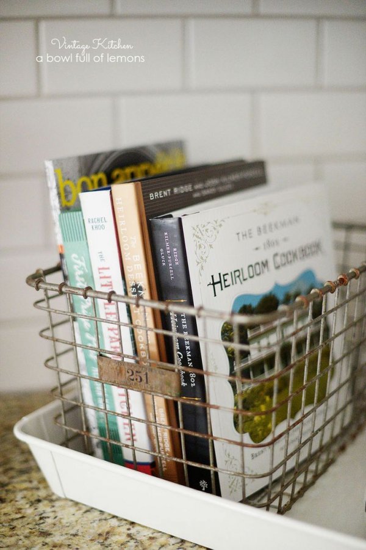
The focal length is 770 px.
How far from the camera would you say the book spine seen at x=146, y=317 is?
24.3 in
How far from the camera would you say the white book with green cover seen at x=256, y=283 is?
26.6 in
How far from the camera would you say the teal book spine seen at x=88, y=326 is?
26.3 in
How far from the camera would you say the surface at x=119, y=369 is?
24.7 in
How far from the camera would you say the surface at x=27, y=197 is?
33.2 in
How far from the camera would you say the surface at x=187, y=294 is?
24.3 in
